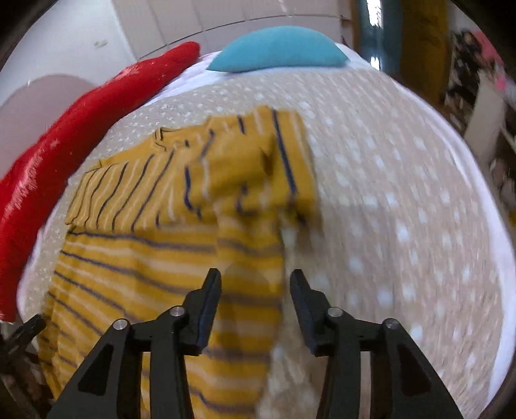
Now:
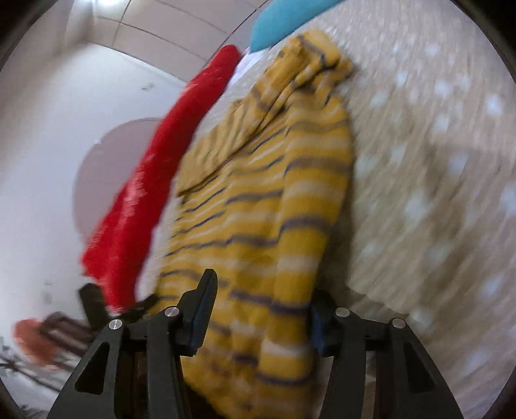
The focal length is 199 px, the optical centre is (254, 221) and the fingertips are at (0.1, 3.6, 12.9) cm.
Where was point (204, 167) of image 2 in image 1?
[100, 218]
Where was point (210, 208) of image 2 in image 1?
[101, 280]
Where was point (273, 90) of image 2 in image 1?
[209, 194]
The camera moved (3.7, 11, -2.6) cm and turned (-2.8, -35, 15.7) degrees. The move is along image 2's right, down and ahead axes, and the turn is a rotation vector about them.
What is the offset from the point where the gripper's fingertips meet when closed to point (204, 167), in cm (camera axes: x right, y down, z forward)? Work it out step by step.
In image 1: (100, 218)
Lens distortion: too large to triangulate
Depth by eye ~ 31.8 cm
Right of the camera ~ -8.3 cm
Down from the camera ~ -9.0 cm
Offset = (right, down, depth) - fingertips = (-8.3, -9.0, 31.8) - (0.1, 3.6, 12.9) = (-8.4, -12.6, 18.9) cm
Would the fingertips close on that exact spot? no
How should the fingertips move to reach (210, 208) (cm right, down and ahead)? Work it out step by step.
In image 1: (101, 280)
Lens distortion: too large to triangulate
Depth by eye ~ 25.9 cm
Right of the camera ~ -5.9 cm
Down from the camera ~ -1.7 cm
Offset = (right, down, depth) - fingertips = (-5.9, -1.7, 25.9) - (0.1, 3.6, 12.9) = (-6.0, -5.3, 13.0) cm
Would the fingertips close on that exact spot? no
